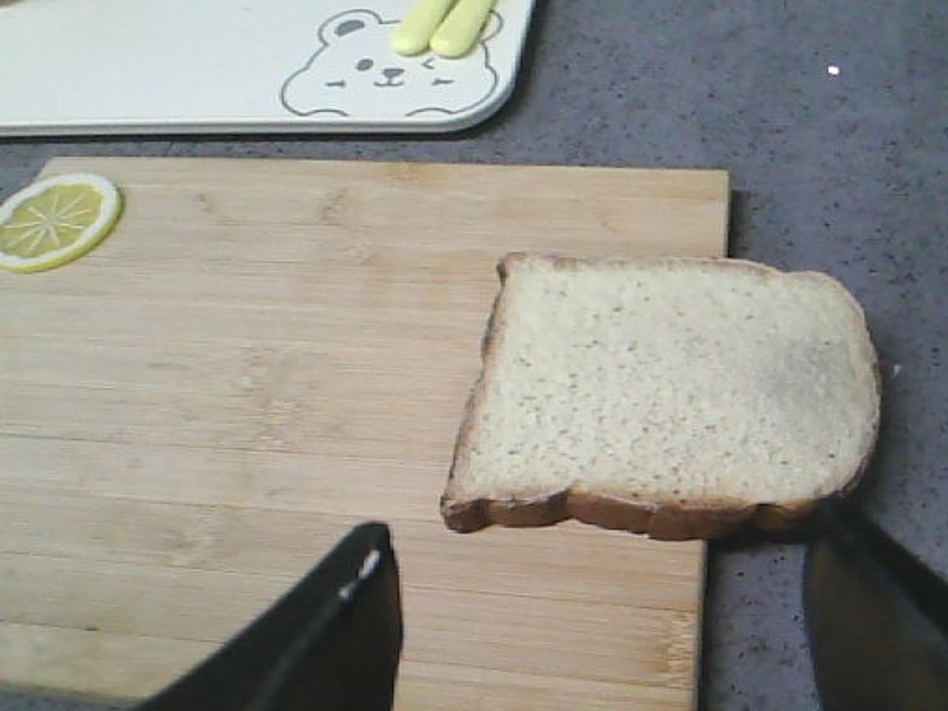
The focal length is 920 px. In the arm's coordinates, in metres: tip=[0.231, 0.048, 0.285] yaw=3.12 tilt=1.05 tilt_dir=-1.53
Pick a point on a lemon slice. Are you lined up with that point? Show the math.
Lemon slice: at (60, 215)
Going straight down, the gripper lands: below the image
Offset right in the image: about -0.258 m
Offset up in the image: about 0.249 m
Image right, in the arm's axes = (cos(yaw), sin(yaw)) = (cos(3.12), sin(3.12)) = (-1.000, 0.022)
Image up, in the arm's axes = (-sin(yaw), cos(yaw)) = (-0.022, -1.000)
Move = offset right * image right + offset up * image up = -0.258 * (-1.000, 0.022) + 0.249 * (-0.022, -1.000) = (0.253, -0.255) m
Target = tip + move = (0.231, 0.048) + (0.253, -0.255) = (0.484, -0.207) m
Length of the move = sqrt(0.253^2 + (-0.255)^2) = 0.359 m
Lined up (within 0.02 m)? 0.359 >= 0.02, so no
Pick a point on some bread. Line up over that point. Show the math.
Bread: at (674, 398)
Going straight down, the gripper lands: below the image
Offset right in the image: about 0.006 m
Offset up in the image: about 0.128 m
Image right, in the arm's axes = (cos(yaw), sin(yaw)) = (cos(3.12), sin(3.12)) = (-1.000, 0.022)
Image up, in the arm's axes = (-sin(yaw), cos(yaw)) = (-0.022, -1.000)
Move = offset right * image right + offset up * image up = 0.006 * (-1.000, 0.022) + 0.128 * (-0.022, -1.000) = (-0.009, -0.128) m
Target = tip + move = (0.231, 0.048) + (-0.009, -0.128) = (0.222, -0.080) m
Length of the move = sqrt((-0.009)^2 + (-0.128)^2) = 0.128 m
Lined up to begin with (within 0.02 m)? 0.128 >= 0.02, so no
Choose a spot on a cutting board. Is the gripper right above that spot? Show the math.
Cutting board: at (237, 383)
Going straight down, the gripper lands: below the image
Offset right in the image: about -0.158 m
Offset up in the image: about 0.158 m
Image right, in the arm's axes = (cos(yaw), sin(yaw)) = (cos(3.12), sin(3.12)) = (-1.000, 0.022)
Image up, in the arm's axes = (-sin(yaw), cos(yaw)) = (-0.022, -1.000)
Move = offset right * image right + offset up * image up = -0.158 * (-1.000, 0.022) + 0.158 * (-0.022, -1.000) = (0.155, -0.161) m
Target = tip + move = (0.231, 0.048) + (0.155, -0.161) = (0.386, -0.113) m
Length of the move = sqrt(0.155^2 + (-0.161)^2) = 0.223 m
Lined up (within 0.02 m)? 0.223 >= 0.02, so no
